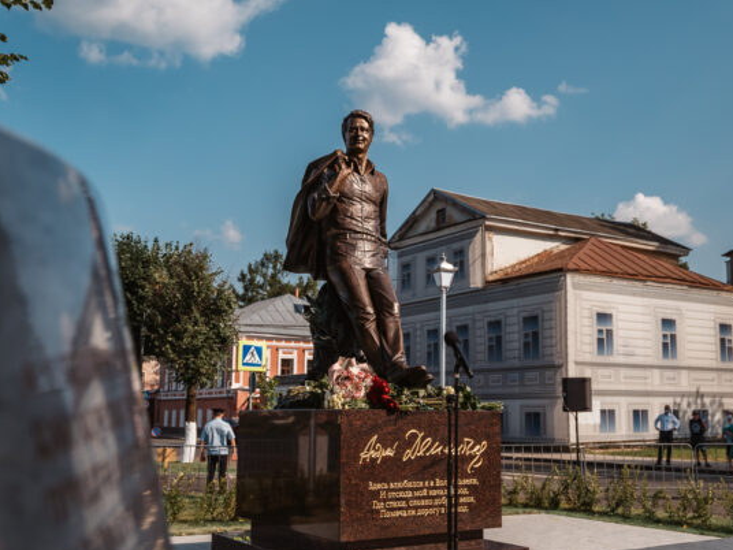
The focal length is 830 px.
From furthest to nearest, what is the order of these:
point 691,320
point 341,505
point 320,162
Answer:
point 691,320
point 320,162
point 341,505

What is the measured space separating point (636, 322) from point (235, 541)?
28057 mm

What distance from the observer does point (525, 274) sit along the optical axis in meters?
34.1

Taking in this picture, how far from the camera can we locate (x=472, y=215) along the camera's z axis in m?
38.1

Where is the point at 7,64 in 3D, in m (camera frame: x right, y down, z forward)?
(-5.27, -3.09, 12.54)

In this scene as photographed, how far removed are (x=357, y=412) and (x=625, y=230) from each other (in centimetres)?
3856

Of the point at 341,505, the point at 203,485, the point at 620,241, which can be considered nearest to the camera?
the point at 341,505

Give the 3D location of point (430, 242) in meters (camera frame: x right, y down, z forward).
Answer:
(3.14, -1.58, 40.63)

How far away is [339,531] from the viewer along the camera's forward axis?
281 inches

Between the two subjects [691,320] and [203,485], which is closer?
[203,485]

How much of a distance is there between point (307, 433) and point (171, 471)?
11.0 metres

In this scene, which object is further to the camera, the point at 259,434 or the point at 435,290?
the point at 435,290

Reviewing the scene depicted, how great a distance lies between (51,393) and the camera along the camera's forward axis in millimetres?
632

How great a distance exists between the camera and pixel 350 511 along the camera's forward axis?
7.21 metres

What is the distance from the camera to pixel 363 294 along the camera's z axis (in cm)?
869

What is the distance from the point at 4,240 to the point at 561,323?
32394 mm

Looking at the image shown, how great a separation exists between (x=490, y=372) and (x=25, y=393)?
116 ft

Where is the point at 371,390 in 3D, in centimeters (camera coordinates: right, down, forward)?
(5, 108, 774)

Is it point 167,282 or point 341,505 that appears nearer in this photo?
point 341,505

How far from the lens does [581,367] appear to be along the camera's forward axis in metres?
31.8

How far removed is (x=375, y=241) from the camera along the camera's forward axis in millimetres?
8954

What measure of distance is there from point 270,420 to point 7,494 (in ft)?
25.4

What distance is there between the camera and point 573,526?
1124 cm
